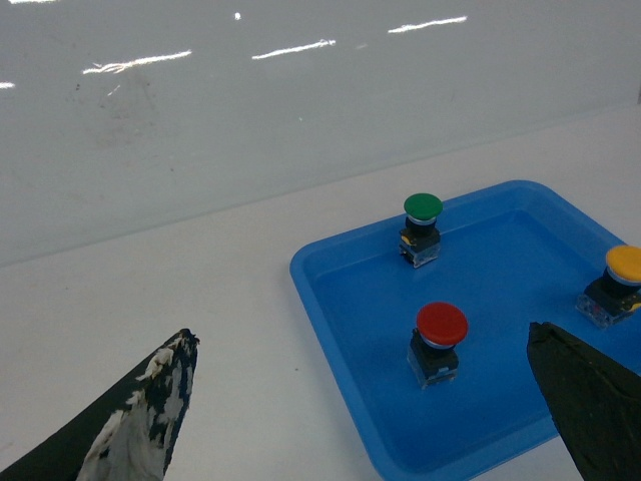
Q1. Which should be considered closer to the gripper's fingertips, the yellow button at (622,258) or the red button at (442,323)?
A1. red button

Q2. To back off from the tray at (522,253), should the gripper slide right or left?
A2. left

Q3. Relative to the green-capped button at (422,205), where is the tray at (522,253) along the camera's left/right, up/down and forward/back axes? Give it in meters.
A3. right 0.122, down 0.047, forward 0.047

